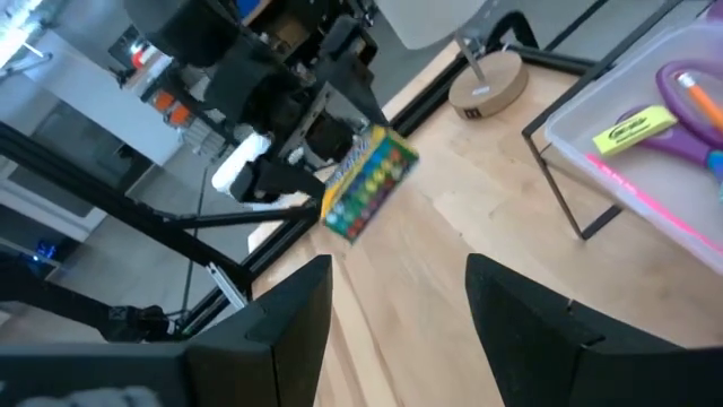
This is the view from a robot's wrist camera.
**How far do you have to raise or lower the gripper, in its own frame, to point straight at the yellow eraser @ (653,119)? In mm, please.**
You'd move 22 millimeters up.

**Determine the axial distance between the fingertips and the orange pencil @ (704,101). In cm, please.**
16.2 centimeters more.

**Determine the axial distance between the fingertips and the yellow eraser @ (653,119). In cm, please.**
17.2 centimeters more.

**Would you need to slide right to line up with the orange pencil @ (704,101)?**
yep

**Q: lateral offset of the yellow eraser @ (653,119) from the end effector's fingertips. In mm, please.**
I'd say 200 millimeters to the right.

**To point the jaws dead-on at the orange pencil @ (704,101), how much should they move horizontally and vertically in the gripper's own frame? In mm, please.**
Shift 223 millimeters to the right and 36 millimeters up.

